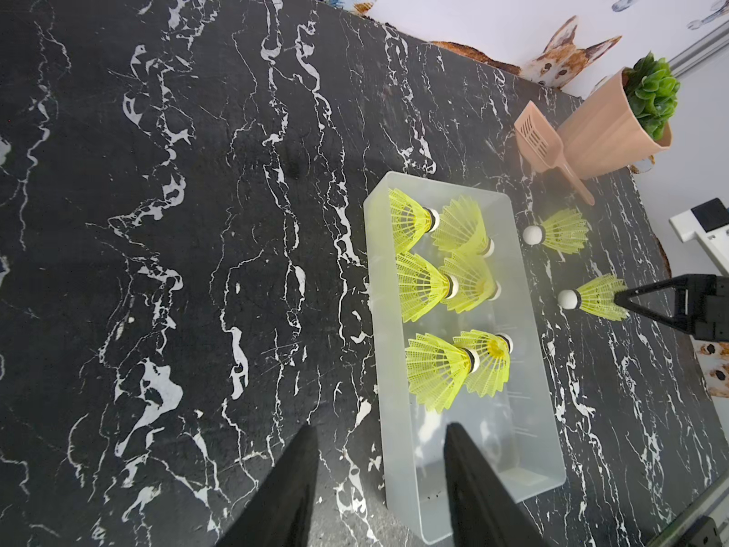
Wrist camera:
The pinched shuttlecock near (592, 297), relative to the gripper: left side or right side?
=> right
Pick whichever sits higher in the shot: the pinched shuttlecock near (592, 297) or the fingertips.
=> the pinched shuttlecock near (592, 297)
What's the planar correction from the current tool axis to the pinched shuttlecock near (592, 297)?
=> 11.4 inches to the right, then 5.5 inches down
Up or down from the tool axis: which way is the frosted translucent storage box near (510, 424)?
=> down
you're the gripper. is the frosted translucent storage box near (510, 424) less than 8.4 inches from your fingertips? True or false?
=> false
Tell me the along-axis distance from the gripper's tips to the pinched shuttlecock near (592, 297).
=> 11.8 inches
